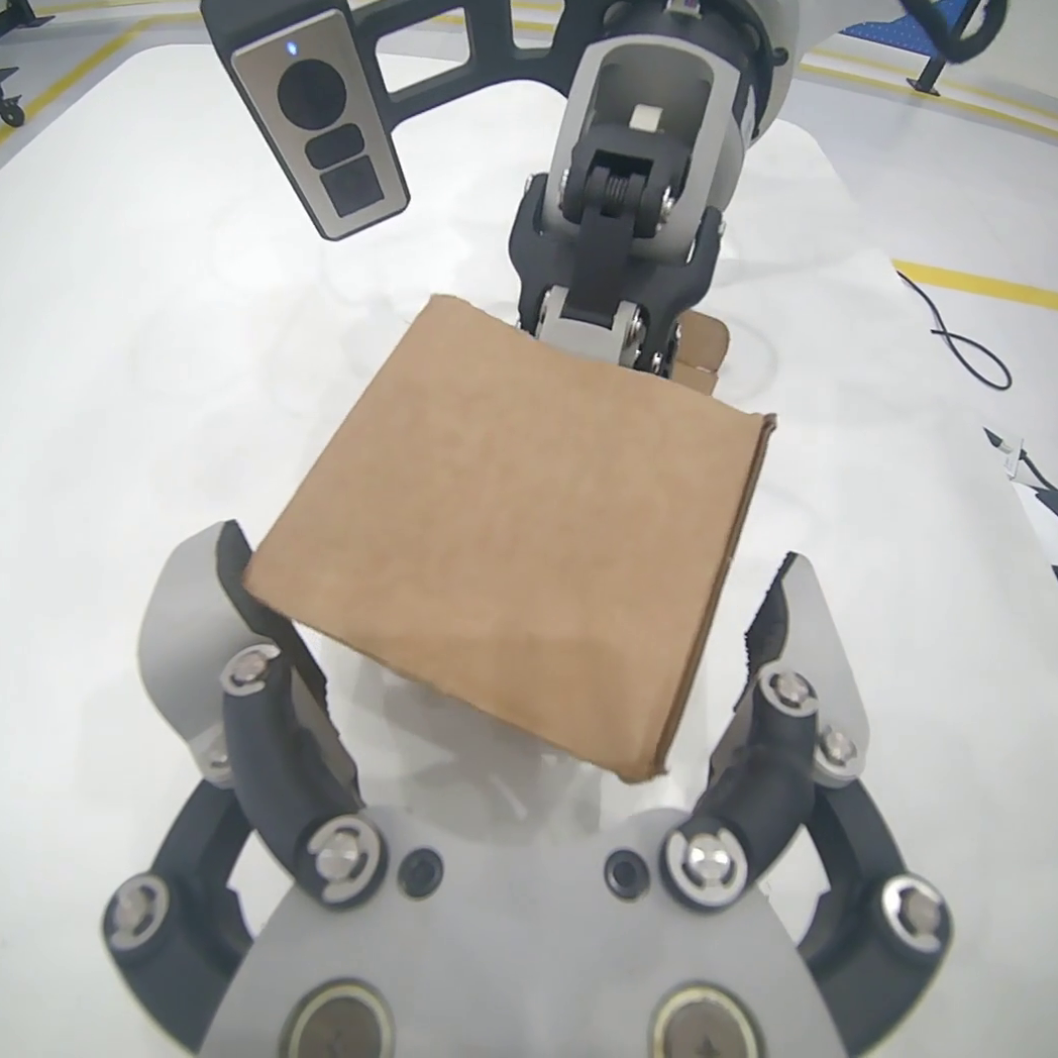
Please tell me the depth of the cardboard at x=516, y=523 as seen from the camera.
Roughly 9.7 cm.
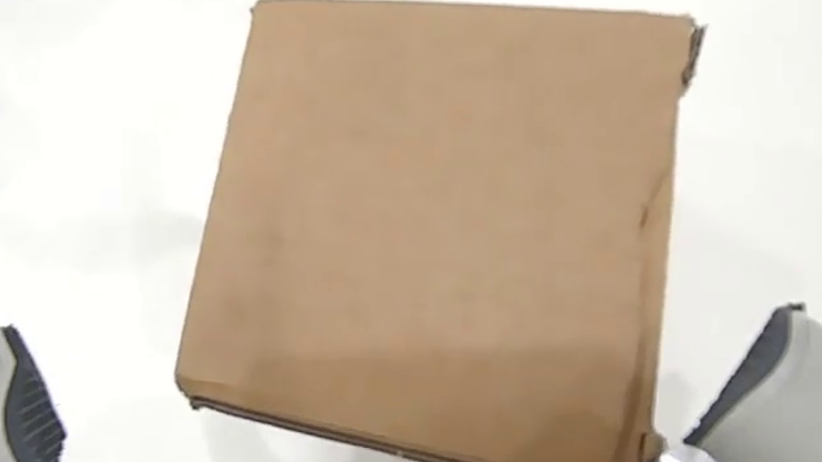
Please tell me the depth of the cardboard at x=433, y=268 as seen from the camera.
Roughly 9.9 cm.
